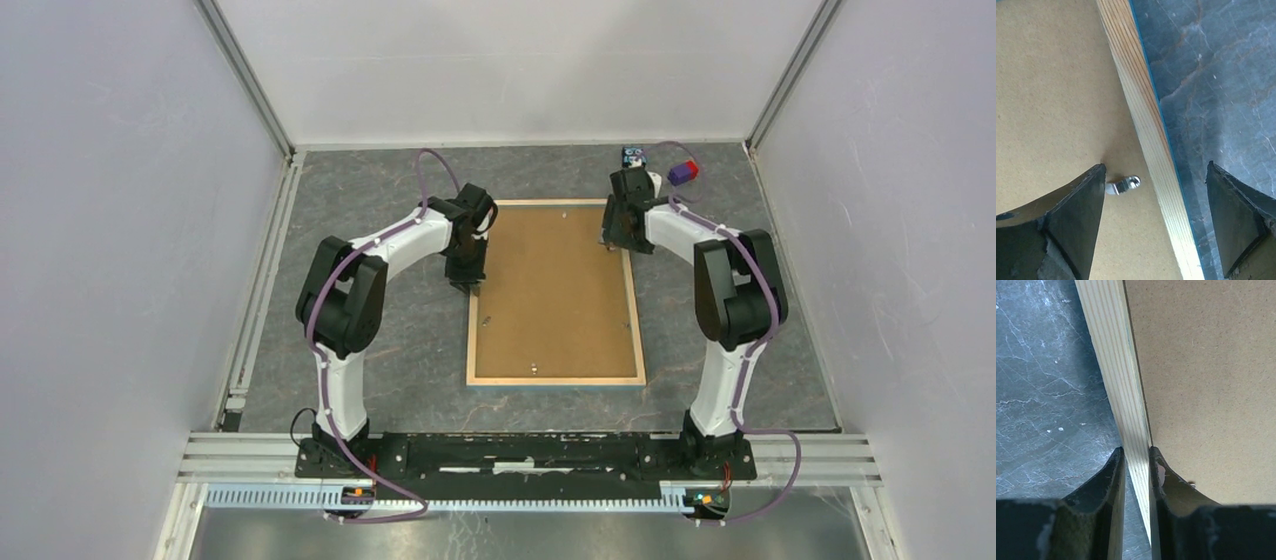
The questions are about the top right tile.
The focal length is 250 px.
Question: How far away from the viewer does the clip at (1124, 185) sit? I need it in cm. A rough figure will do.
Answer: 16 centimetres

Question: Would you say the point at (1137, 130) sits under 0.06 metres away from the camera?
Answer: No

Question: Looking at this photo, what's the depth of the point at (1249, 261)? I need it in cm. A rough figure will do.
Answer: 8 centimetres

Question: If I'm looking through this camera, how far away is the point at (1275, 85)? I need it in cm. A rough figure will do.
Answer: 14 centimetres

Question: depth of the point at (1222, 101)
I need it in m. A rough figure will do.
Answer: 0.15 metres

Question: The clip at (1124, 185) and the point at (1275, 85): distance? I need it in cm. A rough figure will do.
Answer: 11 centimetres

